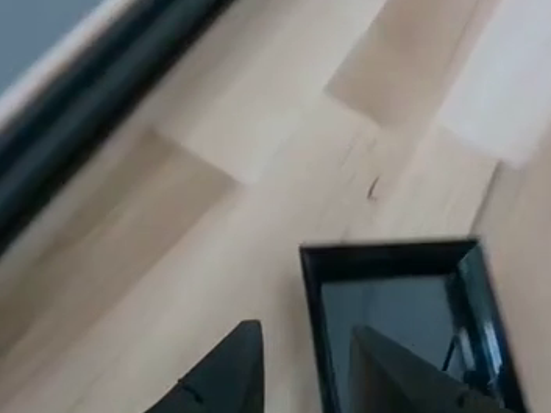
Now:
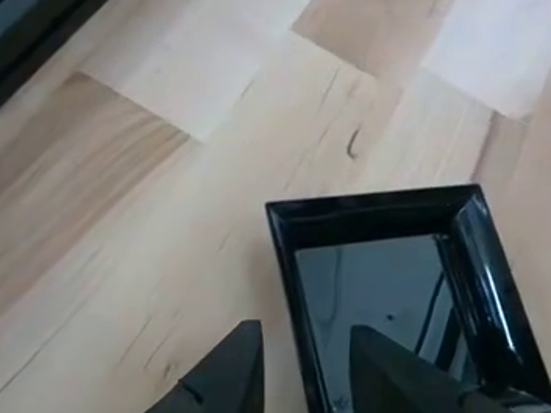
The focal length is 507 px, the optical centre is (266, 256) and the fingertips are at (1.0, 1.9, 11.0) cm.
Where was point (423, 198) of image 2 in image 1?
[431, 247]
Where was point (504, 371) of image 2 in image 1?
[491, 391]
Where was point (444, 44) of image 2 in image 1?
[455, 101]
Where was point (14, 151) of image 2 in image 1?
[98, 198]
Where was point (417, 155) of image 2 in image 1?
[427, 199]
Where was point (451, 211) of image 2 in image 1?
[455, 258]
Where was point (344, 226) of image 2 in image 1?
[364, 265]
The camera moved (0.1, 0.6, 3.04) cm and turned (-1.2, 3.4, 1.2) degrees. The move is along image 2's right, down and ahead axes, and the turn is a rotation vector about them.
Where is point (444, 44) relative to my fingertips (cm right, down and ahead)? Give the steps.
Same point in image 1: (455, 101)
Lens distortion: small
Corrected for the turn = (455, 101) rotated by (1.2, -3.4, -1.2) degrees = (419, 89)
Parallax in y = 89 - 44 = 45 px
Pixels from centre = 89 - 256 = -167 px
Depth = (focal length * move down - pixels from centre * move ahead) / parallax = (507 * 0.6 - (-167) * 3.04) / 45 = (304.2 - (-507.68)) / 45 = 811.88 / 45 = 18.0 cm
Right of the camera = (x - centre x) * depth / focal length = (444 - 266) * 18.0 / 507 = 6.3 cm
Down from the camera = (y - centre y) * depth / focal length = (44 - 256) * 18.0 / 507 = -7.5 cm
From the fingertips = (right, down, depth) - fingertips = (6.3, -7.5, 18.0) - (1.0, 1.9, 11.0) = (5.3, -9.4, 7.0) cm
Between the fingers? no
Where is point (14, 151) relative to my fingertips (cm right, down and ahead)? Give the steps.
Same point in image 1: (98, 198)
Lens distortion: small
Corrected for the turn = (98, 198) rotated by (1.2, -3.4, -1.2) degrees = (62, 190)
Parallax in x = 62 - 14 = 48 px
Pixels from centre = 62 - 266 = -204 px
Depth = (focal length * move right - pixels from centre * move ahead) / parallax = (507 * 0.1 - (-204) * 3.04) / 48 = (50.7 - (-620.16)) / 48 = 670.86 / 48 = 14.0 cm
Right of the camera = (x - centre x) * depth / focal length = (14 - 266) * 14.0 / 507 = -7.0 cm
Down from the camera = (y - centre y) * depth / focal length = (151 - 256) * 14.0 / 507 = -2.9 cm
From the fingertips = (right, down, depth) - fingertips = (-7.0, -2.9, 14.0) - (1.0, 1.9, 11.0) = (-8.0, -4.8, 3.0) cm
Between the fingers? no
